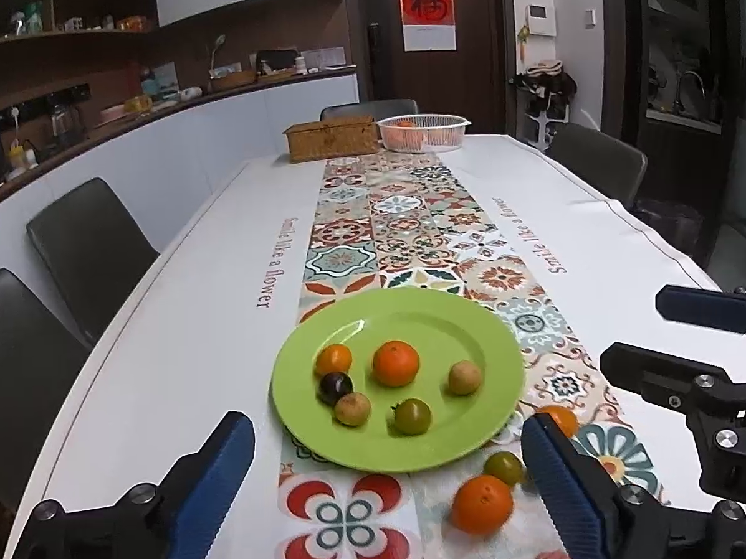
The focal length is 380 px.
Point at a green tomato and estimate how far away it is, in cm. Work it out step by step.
Location: (412, 415)
Edges: (394, 413), (432, 421)
Apparent size = sqrt((432 - 394)^2 + (421 - 413)^2) = 39 px
Physical size ≈ 2.9 cm
Distance = focal length * physical size / apparent size = 380 * 2.9 / 39 = 28.3 cm
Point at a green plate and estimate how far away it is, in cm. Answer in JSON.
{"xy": [479, 326], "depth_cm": 36.0}
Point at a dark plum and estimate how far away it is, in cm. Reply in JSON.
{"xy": [336, 386], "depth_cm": 30.3}
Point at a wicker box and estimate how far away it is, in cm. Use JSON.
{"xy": [331, 137], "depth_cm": 96.8}
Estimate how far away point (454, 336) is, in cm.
36.8
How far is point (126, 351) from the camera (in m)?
0.397
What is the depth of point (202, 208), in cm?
79.4
